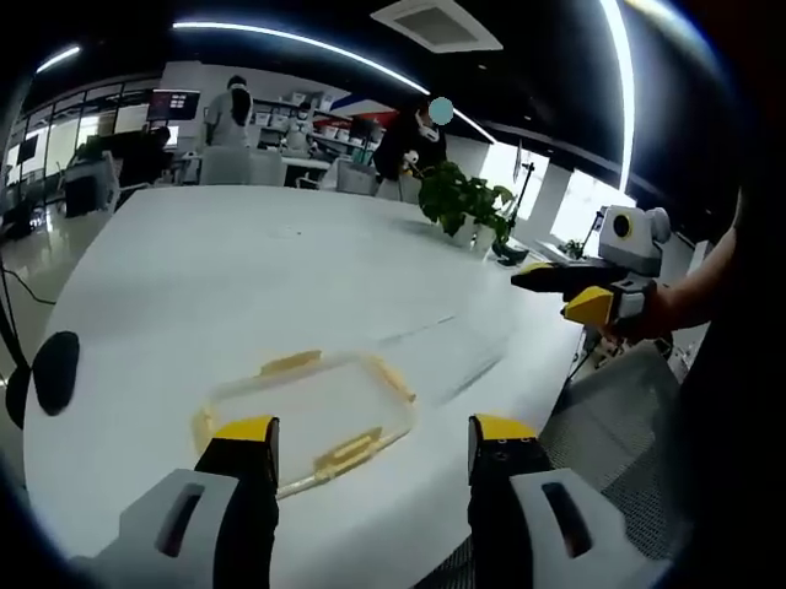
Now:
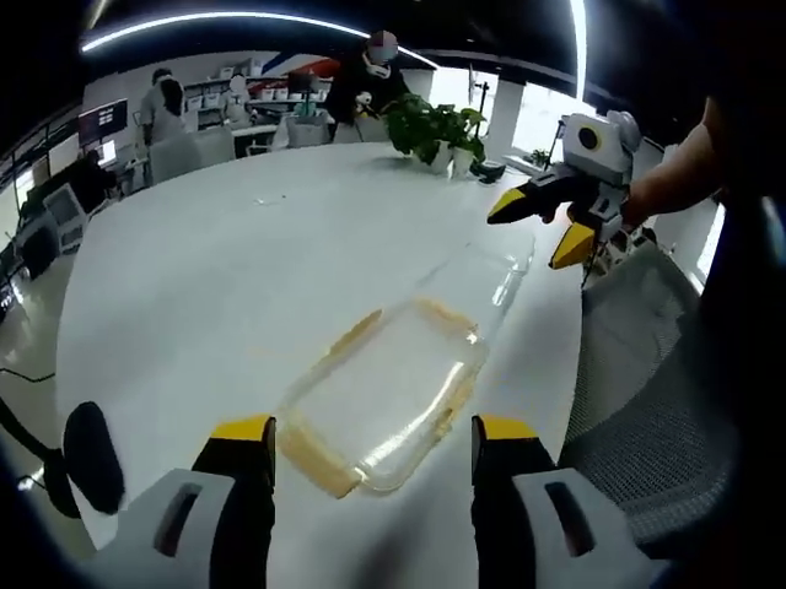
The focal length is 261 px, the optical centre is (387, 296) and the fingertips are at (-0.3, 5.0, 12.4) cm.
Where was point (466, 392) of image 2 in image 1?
[367, 453]
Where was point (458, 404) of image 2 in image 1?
[353, 461]
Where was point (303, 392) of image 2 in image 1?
[226, 396]
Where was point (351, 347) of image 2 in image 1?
[282, 377]
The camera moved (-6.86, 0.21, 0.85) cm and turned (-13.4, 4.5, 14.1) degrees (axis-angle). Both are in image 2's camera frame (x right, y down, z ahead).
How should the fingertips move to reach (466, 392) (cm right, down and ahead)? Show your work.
Match in image 1: (367, 453)
Lens distortion: significant, but it mostly cancels in the depth
Without the rotation = (367, 453) rotated by (13.4, -4.5, -14.1) degrees = (378, 382)
Disparity in x = 378 - 466 = -88 px
Pixels from centre = 378 - 387 = -9 px
Depth = (focal length × move right - pixels from centre × move ahead) / disparity = (261 × (-6.86) - (-9) × 0.85) / (-88) = (-1790.46 - (-7.65)) / (-88) = -1782.81 / (-88) = 20.3 cm
Right of the camera ≈ 6.6 cm
Down from the camera ≈ 8.0 cm
From the fingertips = (right, down, depth) - fingertips = (6.6, 8.0, 20.3) - (-0.3, 5.0, 12.4) = (6.9, 3.0, 7.9) cm
Between the fingers? no
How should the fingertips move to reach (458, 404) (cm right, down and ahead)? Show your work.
Match in image 1: (353, 461)
Lens distortion: significant, but it mostly cancels in the depth
Without the rotation = (353, 461) rotated by (13.4, -4.5, -14.1) degrees = (367, 392)
Disparity in x = 367 - 458 = -91 px
Pixels from centre = 367 - 387 = -20 px
Depth = (focal length × move right - pixels from centre × move ahead) / disparity = (261 × (-6.86) - (-20) × 0.85) / (-91) = (-1790.46 - (-17)) / (-91) = -1773.46 / (-91) = 19.5 cm
Right of the camera ≈ 5.8 cm
Down from the camera ≈ 8.8 cm
From the fingertips = (right, down, depth) - fingertips = (5.8, 8.8, 19.5) - (-0.3, 5.0, 12.4) = (6.1, 3.8, 7.1) cm
Between the fingers? no
